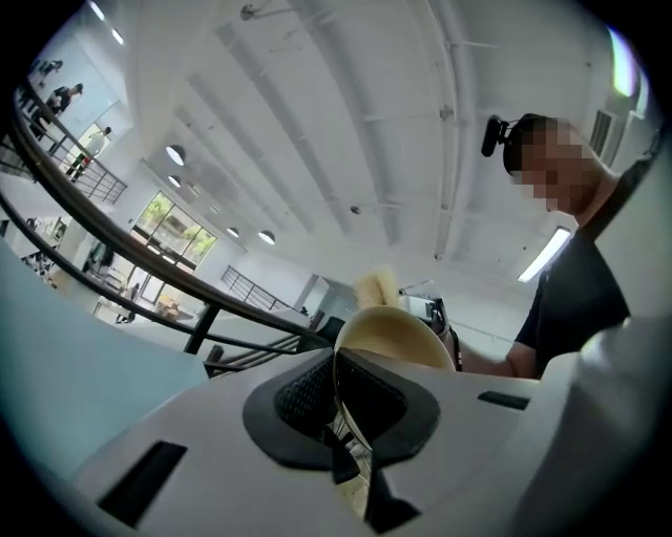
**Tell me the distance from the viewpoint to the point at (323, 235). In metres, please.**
About 5.025 m.

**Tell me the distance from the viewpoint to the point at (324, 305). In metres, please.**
About 5.530 m.

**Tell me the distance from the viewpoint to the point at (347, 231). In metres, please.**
About 4.479 m.

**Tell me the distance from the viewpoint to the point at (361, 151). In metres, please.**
About 2.221 m.

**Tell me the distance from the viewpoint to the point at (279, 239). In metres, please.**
About 5.749 m.

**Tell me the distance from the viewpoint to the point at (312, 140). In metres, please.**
About 2.499 m.

